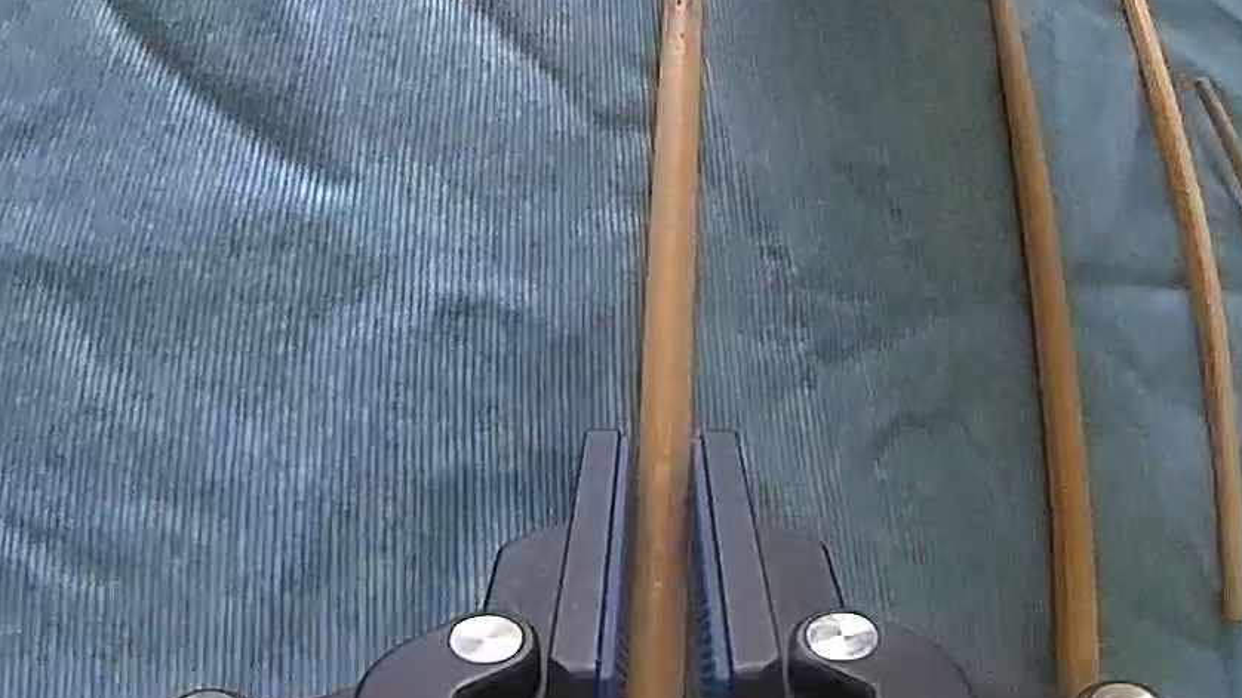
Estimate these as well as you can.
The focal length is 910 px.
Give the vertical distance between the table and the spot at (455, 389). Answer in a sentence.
Its height is 0.0 cm.
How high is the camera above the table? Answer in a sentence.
The camera is at 12.2 cm.
